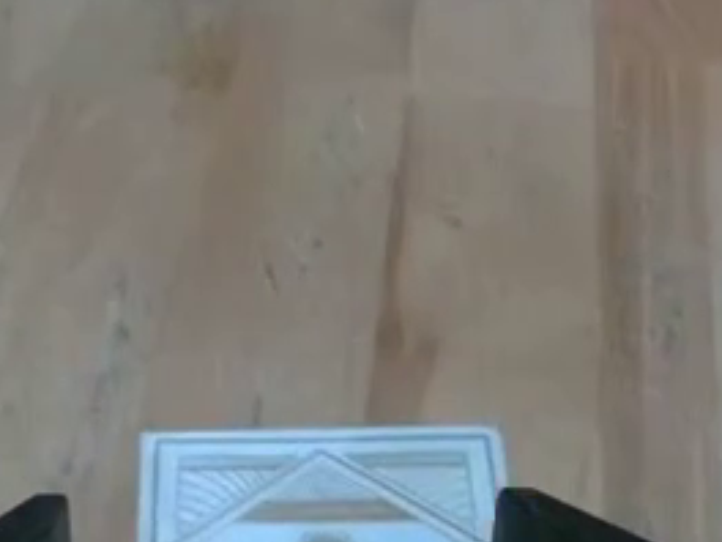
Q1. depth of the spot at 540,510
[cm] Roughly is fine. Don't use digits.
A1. Ten centimetres

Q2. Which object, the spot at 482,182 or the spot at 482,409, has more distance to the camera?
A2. The spot at 482,182

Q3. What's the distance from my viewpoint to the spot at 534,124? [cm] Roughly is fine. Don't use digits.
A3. Twenty-four centimetres

